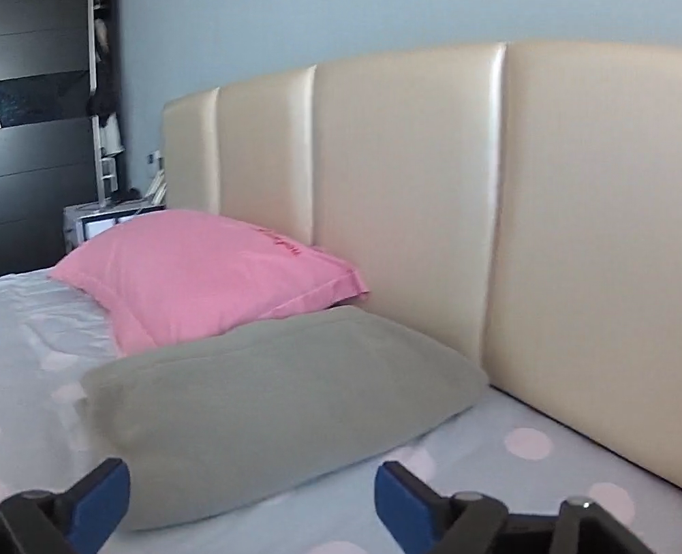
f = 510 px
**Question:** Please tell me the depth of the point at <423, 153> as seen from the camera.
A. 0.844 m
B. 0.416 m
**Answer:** A. 0.844 m

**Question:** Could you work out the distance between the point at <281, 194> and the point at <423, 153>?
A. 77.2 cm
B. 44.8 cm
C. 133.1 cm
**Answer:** B. 44.8 cm

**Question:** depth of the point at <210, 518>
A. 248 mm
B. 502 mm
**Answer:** B. 502 mm

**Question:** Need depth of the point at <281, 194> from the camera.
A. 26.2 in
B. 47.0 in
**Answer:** B. 47.0 in

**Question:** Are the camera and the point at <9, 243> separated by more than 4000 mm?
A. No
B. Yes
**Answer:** A. No

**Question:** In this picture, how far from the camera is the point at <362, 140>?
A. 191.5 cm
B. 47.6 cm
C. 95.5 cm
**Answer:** C. 95.5 cm

